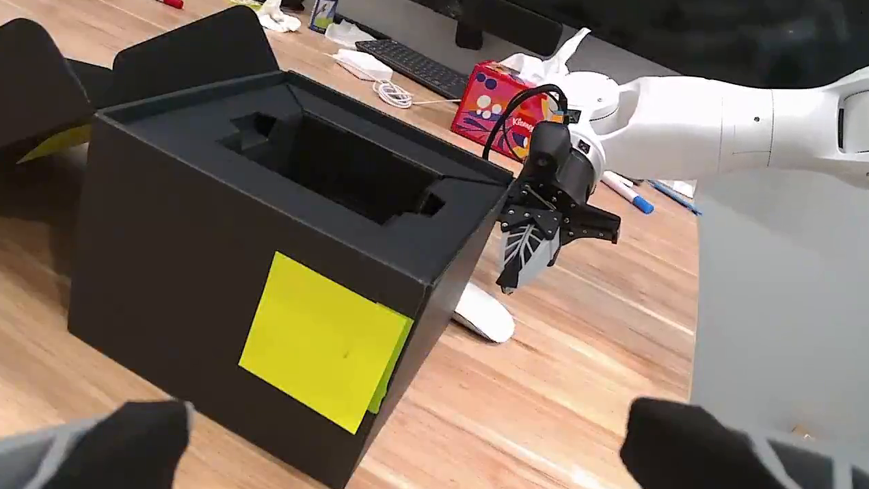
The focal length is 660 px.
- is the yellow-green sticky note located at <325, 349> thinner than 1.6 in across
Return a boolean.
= False
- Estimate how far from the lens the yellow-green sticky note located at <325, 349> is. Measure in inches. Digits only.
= 13.7
